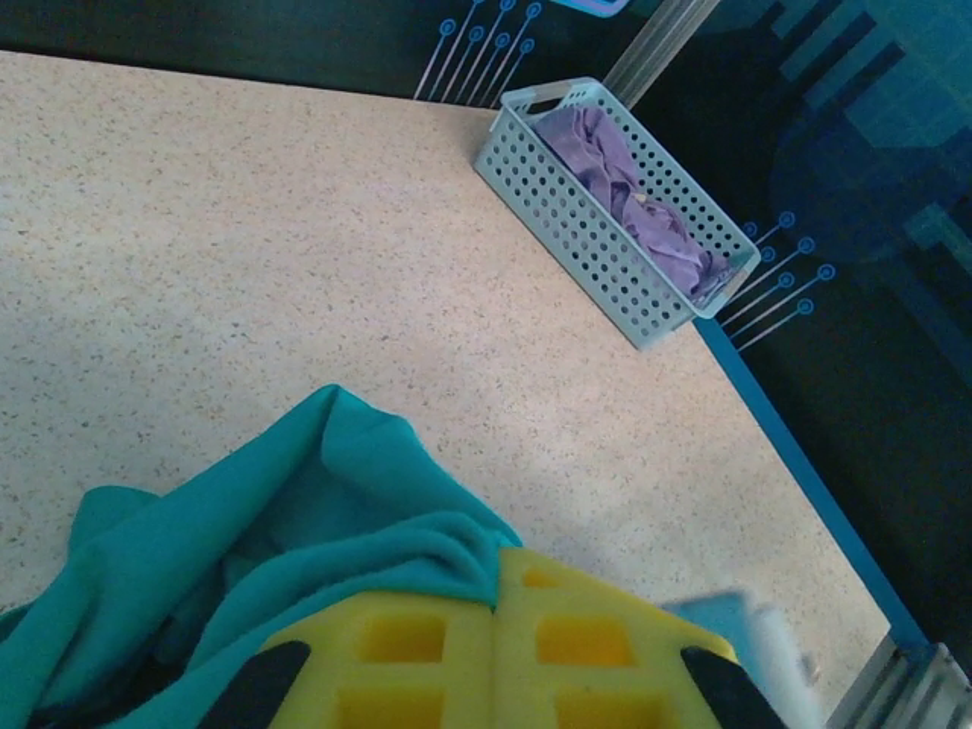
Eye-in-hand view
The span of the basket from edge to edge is 29.4 cm.
